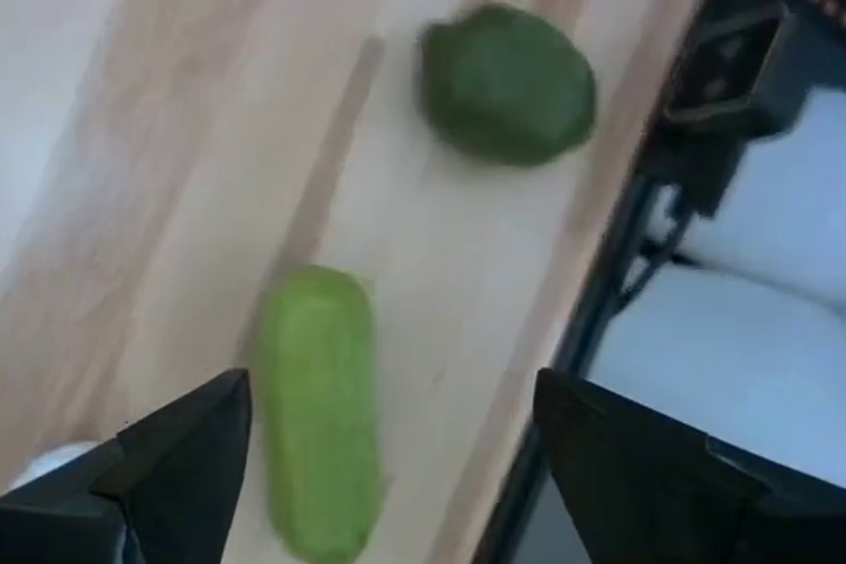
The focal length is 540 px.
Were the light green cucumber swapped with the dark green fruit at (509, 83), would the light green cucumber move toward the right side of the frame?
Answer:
Yes.
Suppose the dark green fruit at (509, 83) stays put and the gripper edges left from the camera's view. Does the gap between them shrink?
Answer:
No.
